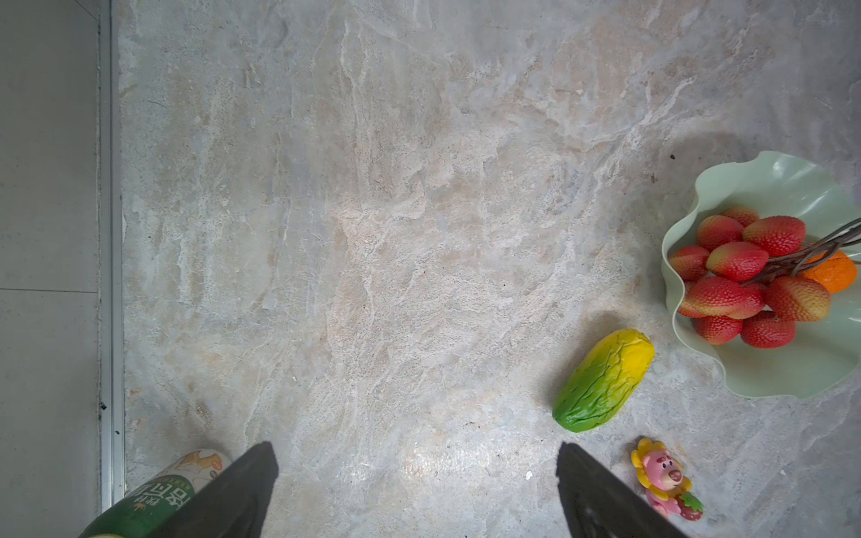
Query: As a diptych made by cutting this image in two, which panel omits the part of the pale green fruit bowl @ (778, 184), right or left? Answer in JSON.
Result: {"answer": "left"}
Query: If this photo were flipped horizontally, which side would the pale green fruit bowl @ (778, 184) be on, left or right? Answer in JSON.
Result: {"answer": "left"}
